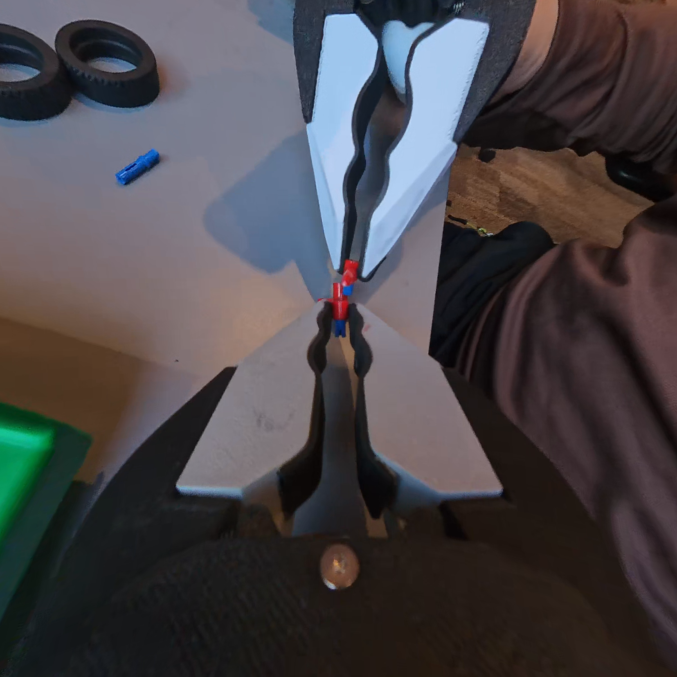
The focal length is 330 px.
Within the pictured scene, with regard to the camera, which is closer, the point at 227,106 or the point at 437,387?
the point at 437,387

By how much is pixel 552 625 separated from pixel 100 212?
0.201 meters

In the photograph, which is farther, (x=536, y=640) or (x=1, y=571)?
(x=1, y=571)

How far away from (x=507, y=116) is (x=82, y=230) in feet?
0.967

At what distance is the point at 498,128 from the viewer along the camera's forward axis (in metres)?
0.266

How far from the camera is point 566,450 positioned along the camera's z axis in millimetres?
207

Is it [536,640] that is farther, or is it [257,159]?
[257,159]

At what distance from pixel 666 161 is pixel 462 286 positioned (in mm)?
211

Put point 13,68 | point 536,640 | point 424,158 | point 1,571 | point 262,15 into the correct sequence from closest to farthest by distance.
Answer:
point 536,640 → point 1,571 → point 424,158 → point 13,68 → point 262,15

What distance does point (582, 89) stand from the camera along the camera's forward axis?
245 millimetres

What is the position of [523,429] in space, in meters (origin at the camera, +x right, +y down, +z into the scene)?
(0.129, 0.062, 0.227)

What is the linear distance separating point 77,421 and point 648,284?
0.316 meters

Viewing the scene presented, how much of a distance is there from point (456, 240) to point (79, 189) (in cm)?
32.4

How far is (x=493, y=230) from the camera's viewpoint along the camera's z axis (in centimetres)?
127.4

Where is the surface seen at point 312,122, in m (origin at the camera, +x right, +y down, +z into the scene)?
(-0.011, -0.093, 0.141)

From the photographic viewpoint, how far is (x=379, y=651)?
4.2 centimetres

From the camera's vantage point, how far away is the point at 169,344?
14.4 centimetres

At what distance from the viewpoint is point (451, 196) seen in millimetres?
1252

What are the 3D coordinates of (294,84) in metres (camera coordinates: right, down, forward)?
(-0.029, -0.171, 0.220)

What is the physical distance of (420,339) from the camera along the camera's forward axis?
0.609 ft

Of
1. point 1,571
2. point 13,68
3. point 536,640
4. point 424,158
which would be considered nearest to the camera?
point 536,640

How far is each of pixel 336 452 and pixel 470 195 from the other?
4.598ft

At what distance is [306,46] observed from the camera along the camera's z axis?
5.38 inches
